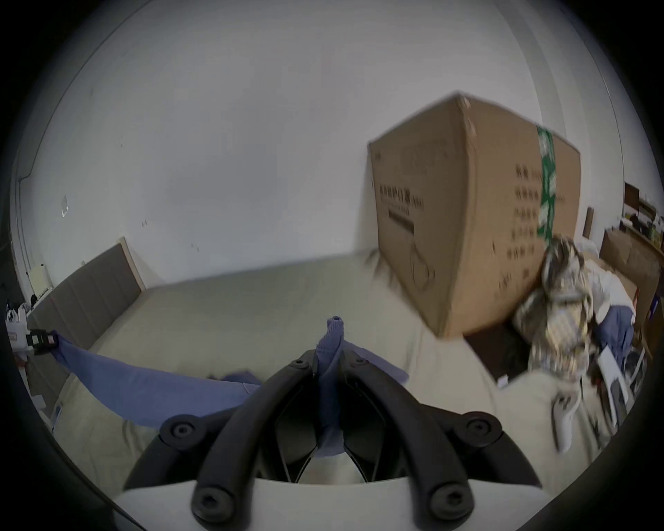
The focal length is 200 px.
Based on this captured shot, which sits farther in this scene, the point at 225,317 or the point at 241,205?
the point at 241,205

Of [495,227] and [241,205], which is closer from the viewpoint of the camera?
[495,227]

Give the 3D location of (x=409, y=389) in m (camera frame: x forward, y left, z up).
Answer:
(0.302, -0.145, -0.230)

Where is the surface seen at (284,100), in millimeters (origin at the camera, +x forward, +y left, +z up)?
(603, 195, 681)

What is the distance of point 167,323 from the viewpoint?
0.564 meters

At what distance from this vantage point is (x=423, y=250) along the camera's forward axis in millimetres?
447

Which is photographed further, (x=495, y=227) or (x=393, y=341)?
(x=393, y=341)

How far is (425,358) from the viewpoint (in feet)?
1.180

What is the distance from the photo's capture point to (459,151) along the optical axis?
233 millimetres

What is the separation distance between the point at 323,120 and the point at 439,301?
2.519 ft

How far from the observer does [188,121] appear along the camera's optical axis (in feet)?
1.917

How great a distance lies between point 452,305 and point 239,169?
35.29 inches

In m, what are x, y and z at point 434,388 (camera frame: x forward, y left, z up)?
(0.291, -0.193, -0.229)

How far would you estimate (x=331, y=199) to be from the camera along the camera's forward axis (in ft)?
2.653

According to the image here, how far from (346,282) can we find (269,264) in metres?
0.439

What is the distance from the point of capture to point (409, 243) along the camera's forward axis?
527mm

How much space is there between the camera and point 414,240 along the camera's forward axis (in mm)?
495

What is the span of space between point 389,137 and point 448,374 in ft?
2.106

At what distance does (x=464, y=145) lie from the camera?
21.8 cm

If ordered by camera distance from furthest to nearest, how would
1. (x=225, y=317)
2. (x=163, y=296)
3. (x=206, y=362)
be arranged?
(x=163, y=296)
(x=225, y=317)
(x=206, y=362)

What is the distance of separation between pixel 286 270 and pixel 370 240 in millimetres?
408

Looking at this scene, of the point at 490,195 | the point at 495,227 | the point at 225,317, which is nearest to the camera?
the point at 490,195

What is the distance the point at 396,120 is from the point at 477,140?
616 mm
